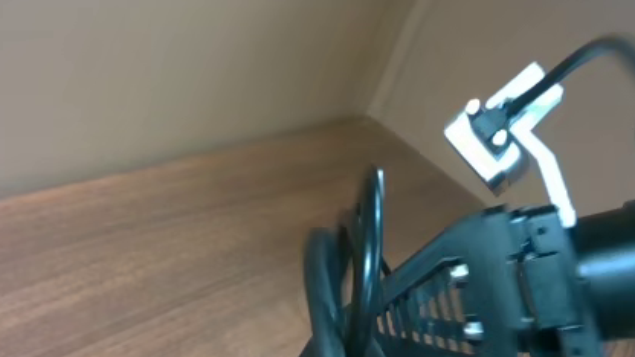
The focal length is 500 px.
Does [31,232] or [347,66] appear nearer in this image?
[31,232]

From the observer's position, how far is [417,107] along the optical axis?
3.182 ft

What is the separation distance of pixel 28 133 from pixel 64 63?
3.75 inches

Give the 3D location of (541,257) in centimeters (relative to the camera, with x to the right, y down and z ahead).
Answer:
(8.7, 3.1, 18.7)

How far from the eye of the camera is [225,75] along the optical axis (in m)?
0.729

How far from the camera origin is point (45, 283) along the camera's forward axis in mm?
524

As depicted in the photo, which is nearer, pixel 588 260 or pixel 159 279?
pixel 588 260

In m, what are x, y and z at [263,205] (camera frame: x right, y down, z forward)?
(-0.077, 0.039, 0.724)

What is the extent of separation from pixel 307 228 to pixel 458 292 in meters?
0.532

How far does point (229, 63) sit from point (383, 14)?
318 mm

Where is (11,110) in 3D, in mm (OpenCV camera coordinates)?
(-333, -74, 559)

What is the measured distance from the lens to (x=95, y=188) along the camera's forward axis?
652 mm

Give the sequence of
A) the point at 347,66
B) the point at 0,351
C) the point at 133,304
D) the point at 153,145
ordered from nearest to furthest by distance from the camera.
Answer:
the point at 0,351, the point at 133,304, the point at 153,145, the point at 347,66

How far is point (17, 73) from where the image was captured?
0.540 meters

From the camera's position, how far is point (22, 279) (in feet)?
1.706

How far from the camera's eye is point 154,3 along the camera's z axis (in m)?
0.593

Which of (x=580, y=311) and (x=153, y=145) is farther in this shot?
(x=153, y=145)

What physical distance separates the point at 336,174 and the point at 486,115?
61.3 cm

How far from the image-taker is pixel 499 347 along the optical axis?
0.557ft

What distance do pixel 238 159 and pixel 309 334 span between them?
328mm

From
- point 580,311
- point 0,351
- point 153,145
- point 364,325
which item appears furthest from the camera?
point 153,145

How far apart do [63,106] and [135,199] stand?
141 mm

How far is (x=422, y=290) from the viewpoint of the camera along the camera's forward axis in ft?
0.645
